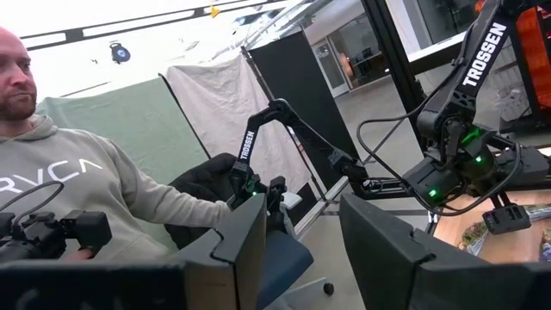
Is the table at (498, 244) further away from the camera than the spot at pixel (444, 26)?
no
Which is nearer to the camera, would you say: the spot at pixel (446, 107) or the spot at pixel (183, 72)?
the spot at pixel (446, 107)
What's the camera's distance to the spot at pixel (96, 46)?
around 7.5 feet
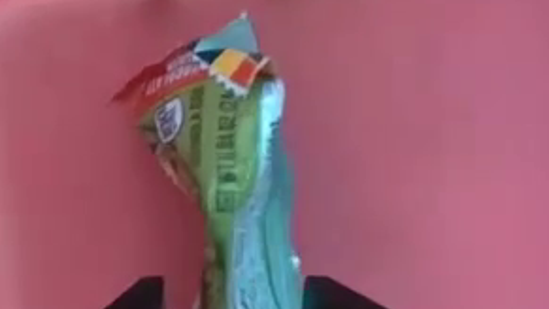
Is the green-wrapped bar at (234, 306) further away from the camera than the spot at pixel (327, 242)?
no
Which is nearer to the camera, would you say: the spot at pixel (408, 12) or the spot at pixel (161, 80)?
the spot at pixel (161, 80)
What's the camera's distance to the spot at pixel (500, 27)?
around 0.5 feet
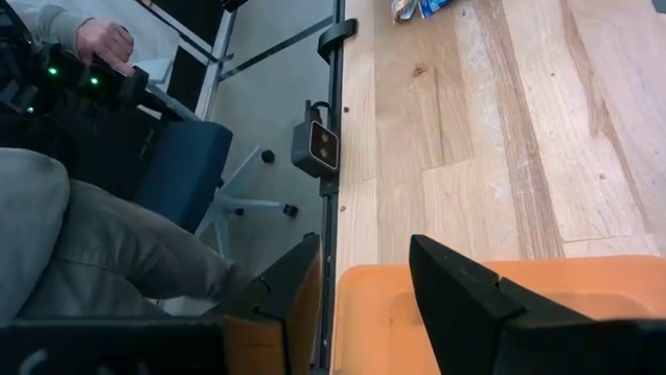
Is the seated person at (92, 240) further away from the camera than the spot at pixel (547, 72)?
yes
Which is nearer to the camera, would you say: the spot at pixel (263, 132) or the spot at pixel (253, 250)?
the spot at pixel (253, 250)
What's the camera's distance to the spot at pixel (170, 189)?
around 4.2 feet
